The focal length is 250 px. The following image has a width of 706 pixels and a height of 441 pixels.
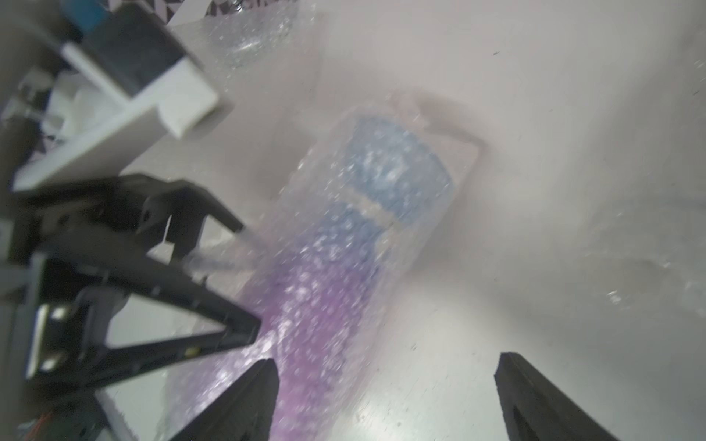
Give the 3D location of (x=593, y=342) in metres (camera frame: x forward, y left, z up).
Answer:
(0.181, -0.170, -0.079)

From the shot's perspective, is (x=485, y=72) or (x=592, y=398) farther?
(x=485, y=72)

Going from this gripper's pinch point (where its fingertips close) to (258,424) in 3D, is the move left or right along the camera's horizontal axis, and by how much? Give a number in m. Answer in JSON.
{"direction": "left", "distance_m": 0.040}

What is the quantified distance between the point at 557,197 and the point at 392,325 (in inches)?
6.88

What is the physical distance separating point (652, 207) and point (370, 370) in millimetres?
255

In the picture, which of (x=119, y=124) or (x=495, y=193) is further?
(x=495, y=193)

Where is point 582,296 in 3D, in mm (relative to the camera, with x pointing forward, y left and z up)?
(189, -169, -50)

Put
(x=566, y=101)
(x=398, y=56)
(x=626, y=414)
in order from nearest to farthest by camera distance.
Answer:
(x=626, y=414)
(x=566, y=101)
(x=398, y=56)

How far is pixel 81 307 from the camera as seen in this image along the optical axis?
9.9 centimetres

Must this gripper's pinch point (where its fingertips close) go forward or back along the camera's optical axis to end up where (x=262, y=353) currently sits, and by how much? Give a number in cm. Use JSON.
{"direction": "forward", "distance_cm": 9.9}

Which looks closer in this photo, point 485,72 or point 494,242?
point 494,242

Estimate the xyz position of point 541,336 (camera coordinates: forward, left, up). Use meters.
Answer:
(0.190, -0.139, -0.079)

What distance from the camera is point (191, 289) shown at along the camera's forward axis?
115 millimetres

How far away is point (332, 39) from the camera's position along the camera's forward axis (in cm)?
32.5

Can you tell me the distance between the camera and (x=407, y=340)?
214 millimetres

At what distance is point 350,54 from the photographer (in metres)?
0.310

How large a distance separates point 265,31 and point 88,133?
13.24 inches

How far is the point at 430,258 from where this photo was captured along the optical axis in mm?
224

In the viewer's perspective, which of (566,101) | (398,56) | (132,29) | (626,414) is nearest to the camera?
(132,29)

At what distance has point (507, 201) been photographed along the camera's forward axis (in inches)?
8.63

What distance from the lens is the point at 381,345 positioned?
0.219m

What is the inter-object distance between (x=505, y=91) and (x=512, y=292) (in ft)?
0.602

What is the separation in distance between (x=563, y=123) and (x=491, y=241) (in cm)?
12.3

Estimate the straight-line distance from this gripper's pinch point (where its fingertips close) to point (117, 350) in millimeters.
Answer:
112

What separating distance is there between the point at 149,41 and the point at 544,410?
0.192 meters

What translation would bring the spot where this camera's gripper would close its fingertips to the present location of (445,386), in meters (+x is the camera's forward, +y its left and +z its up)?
(0.106, -0.063, -0.070)

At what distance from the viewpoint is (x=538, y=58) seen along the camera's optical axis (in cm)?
25.1
